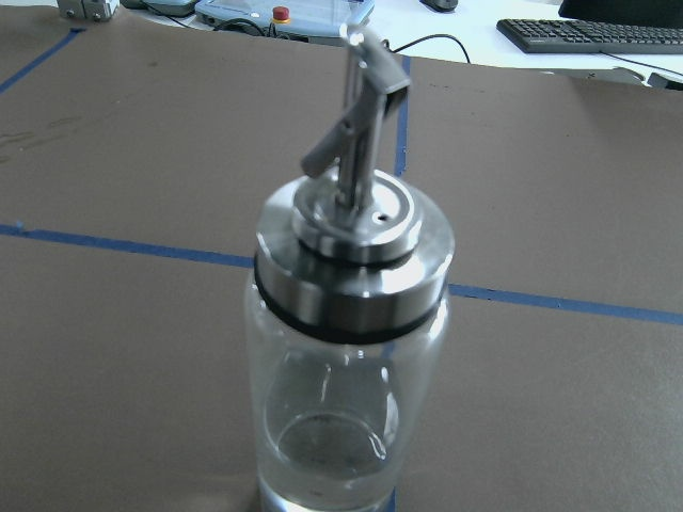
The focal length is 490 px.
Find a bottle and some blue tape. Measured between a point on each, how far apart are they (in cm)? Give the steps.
Bottle: pixel (347, 299), depth ~ 11.2 cm
Blue tape: pixel (75, 32), depth ~ 59.2 cm
Difference in the image plane ~ 42.6 cm
Depth difference = 59.2 - 11.2 = 48.0 cm
Total distance = sqrt(difference in the image plane**2 + depth difference**2) = sqrt(42.6**2 + 48.0**2) = 64.2 cm
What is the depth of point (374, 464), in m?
0.164
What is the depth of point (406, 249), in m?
0.118
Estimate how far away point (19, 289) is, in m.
0.308
